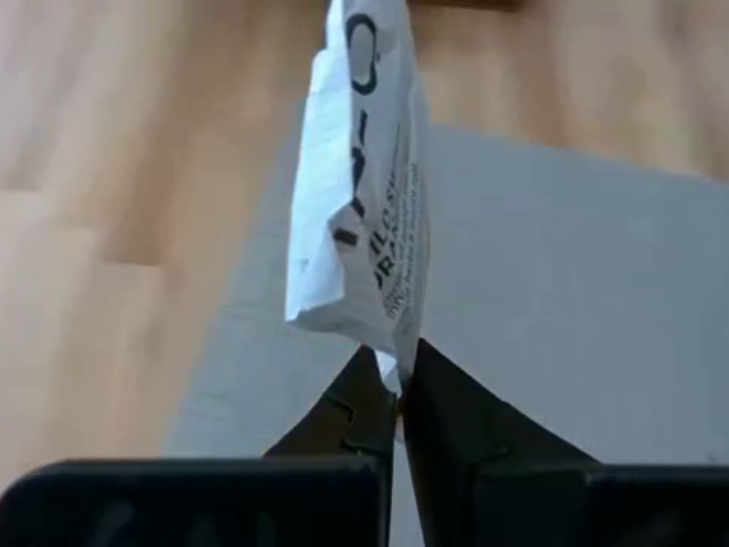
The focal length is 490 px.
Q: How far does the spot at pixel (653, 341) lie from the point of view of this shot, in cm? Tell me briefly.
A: Roughly 28.4 cm.
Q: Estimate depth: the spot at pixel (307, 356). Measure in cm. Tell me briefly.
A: Estimated at 27.5 cm.
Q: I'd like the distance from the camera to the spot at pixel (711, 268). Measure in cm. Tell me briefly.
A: Looks like 30.6 cm.
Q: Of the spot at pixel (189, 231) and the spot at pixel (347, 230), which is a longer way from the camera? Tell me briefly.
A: It would be the spot at pixel (189, 231).
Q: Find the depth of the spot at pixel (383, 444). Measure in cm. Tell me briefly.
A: Maybe 6.3 cm.
